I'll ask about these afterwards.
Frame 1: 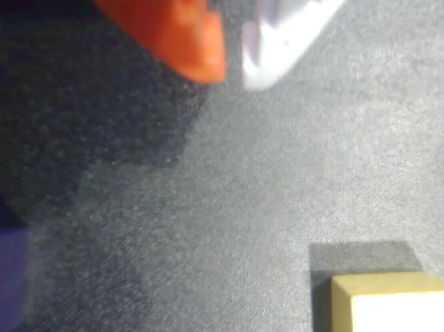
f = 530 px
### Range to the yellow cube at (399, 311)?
9.8 cm

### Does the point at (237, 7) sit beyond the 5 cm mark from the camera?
Yes

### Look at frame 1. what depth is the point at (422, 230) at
11.7 cm

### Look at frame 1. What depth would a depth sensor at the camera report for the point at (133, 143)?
11.6 cm

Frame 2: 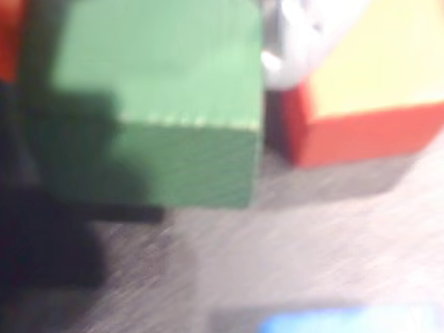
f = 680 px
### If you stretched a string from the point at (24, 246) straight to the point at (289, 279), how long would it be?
5.3 cm

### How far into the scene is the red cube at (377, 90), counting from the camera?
12.1 cm

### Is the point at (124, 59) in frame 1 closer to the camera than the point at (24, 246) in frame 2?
Yes

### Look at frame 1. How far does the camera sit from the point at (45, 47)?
11.4 cm

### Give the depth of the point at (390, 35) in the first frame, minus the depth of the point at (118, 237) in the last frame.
-2.8 cm

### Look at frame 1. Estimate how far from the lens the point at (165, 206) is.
11.7 cm

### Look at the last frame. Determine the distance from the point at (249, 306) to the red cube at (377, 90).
5.0 cm

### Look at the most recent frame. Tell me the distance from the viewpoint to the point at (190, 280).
13.7 cm

